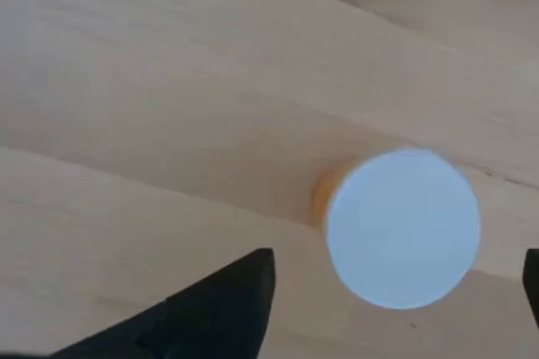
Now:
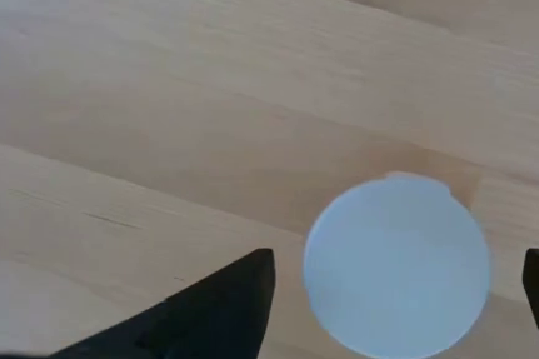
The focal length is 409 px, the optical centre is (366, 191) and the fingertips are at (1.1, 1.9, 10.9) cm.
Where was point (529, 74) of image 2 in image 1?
[464, 71]
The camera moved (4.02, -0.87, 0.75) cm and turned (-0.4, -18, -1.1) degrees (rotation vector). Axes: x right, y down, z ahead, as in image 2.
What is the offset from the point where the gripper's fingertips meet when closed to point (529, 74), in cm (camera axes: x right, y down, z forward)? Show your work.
Match in image 1: (464, 71)
Lens distortion: small
Corrected for the turn = (464, 71) rotated by (0.4, 18, 1.1) degrees = (620, 54)
Parallax in x = 620 − 529 = 91 px
Pixels from centre = 620 − 366 = 254 px
Depth = (focal length × move right − pixels from centre × move ahead) / parallax = (409 × 4.02 − 254 × 0.75) / 91 = (1644.18 − 190.5) / 91 = 1453.68 / 91 = 16.0 cm
Right of the camera = (x − centre x) × depth / focal length = (529 − 366) × 16.0 / 409 = 6.4 cm
Down from the camera = (y − centre y) × depth / focal length = (74 − 191) × 16.0 / 409 = -4.6 cm
From the fingertips = (right, down, depth) − fingertips = (6.4, -4.6, 16.0) − (1.1, 1.9, 10.9) = (5.3, -6.5, 5.1) cm
Between the fingers? no
